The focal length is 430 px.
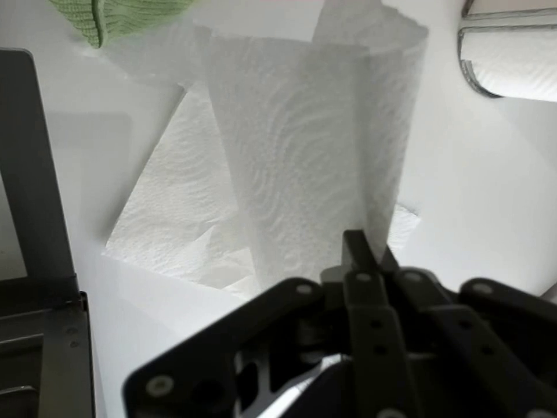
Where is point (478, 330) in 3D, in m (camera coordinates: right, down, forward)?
(0.045, 0.027, 0.094)

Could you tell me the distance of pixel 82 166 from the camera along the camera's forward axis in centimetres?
30.5

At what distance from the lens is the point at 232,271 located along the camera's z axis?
0.382m

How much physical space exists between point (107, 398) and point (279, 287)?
0.332 m

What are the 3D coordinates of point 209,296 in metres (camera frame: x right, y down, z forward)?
(-0.062, 0.079, 0.382)

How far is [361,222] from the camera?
161mm

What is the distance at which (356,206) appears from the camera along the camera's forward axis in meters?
0.162

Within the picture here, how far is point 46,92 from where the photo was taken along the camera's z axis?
282 mm

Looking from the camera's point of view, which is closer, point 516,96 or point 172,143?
point 172,143

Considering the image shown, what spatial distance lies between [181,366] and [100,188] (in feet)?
0.838

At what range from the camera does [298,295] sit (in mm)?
116

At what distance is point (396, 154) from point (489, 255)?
1.427ft

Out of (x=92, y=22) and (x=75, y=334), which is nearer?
(x=92, y=22)

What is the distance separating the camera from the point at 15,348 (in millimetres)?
280

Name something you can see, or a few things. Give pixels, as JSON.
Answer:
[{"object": "paper towel", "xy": [290, 151]}]

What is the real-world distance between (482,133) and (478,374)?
0.417 metres

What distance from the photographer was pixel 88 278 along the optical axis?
33.6 centimetres

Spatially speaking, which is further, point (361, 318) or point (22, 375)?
point (22, 375)
